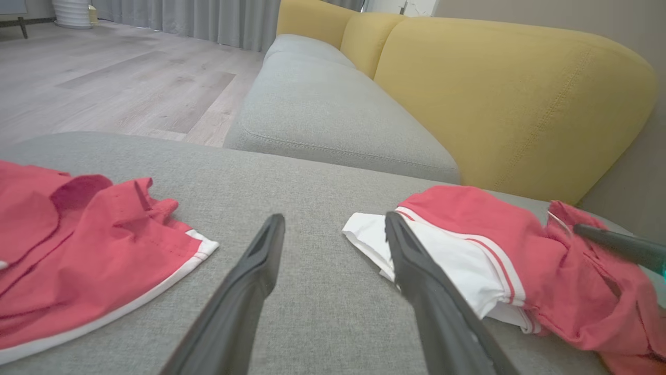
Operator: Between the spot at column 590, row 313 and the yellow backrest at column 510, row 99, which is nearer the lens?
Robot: The spot at column 590, row 313 sits closer.
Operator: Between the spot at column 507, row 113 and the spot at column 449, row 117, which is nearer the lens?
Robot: The spot at column 507, row 113 sits closer.
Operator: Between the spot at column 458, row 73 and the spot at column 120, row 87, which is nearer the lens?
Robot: The spot at column 458, row 73 sits closer.
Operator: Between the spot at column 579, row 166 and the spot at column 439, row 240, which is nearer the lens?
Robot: The spot at column 439, row 240 sits closer.
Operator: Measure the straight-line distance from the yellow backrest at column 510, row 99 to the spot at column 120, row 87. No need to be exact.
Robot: Approximately 177 centimetres.
